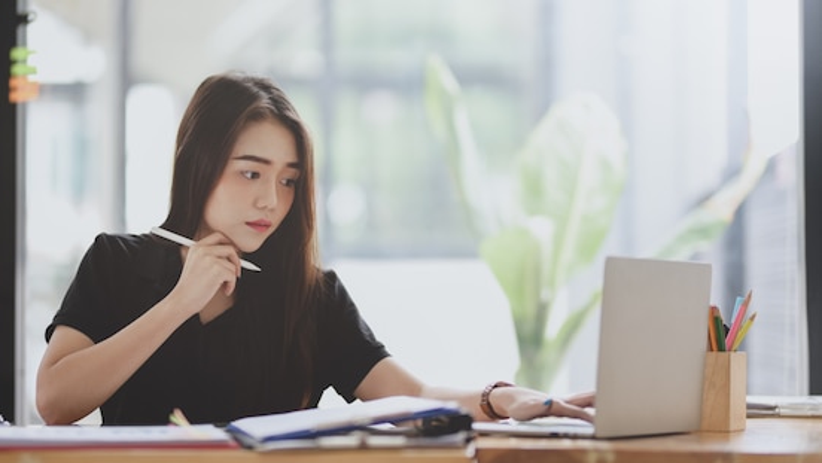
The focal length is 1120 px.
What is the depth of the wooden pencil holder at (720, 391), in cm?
200.4
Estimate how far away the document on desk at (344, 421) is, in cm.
173.9
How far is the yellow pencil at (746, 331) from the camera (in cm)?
208.4
